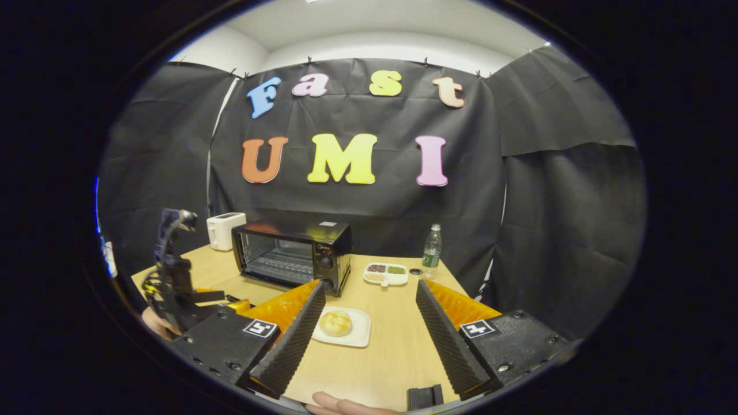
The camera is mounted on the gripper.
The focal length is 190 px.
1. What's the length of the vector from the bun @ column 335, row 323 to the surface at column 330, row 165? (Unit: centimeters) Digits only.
82.2
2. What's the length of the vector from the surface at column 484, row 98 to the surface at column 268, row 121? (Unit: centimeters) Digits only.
138.1
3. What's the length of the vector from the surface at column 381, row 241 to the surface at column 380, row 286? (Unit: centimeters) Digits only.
39.2
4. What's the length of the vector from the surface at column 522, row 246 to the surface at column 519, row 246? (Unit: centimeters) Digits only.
1.7
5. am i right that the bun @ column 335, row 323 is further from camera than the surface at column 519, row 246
No.
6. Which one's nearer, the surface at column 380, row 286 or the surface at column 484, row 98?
surface at column 380, row 286
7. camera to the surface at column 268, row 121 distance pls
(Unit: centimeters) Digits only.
87.0
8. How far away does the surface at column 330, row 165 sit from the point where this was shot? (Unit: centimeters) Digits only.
92.1
